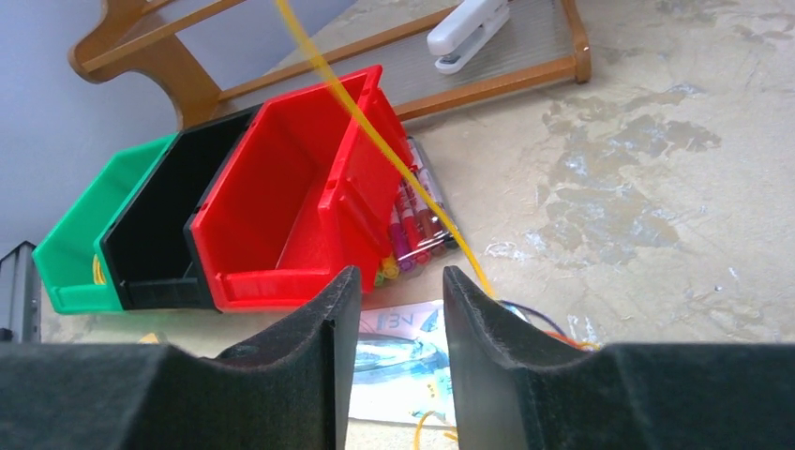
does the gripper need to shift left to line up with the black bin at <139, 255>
Yes

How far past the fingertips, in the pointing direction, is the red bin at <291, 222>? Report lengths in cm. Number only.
14.9

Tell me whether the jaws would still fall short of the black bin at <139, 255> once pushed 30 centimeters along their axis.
No

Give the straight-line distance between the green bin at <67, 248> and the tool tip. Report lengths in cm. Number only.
43.1

